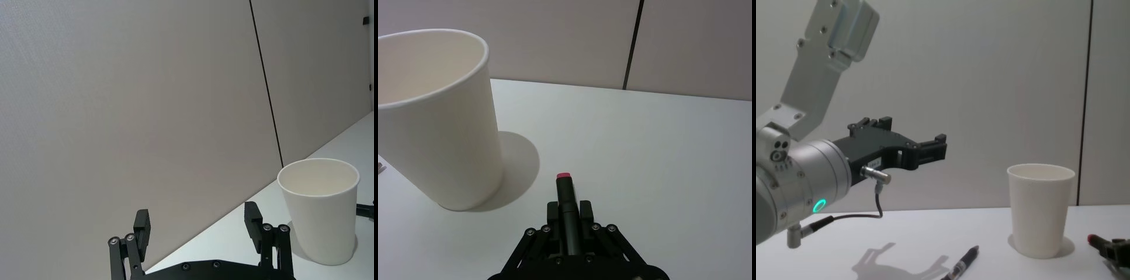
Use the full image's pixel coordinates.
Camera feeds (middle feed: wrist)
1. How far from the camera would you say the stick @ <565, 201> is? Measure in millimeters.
160 mm.
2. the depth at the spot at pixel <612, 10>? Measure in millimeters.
250 mm.
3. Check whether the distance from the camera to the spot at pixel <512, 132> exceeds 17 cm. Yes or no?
Yes.
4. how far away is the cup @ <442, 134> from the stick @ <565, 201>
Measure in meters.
0.090 m.
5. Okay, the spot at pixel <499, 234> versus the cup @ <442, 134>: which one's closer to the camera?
The cup @ <442, 134>.
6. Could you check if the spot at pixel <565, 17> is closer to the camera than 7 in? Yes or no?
No.
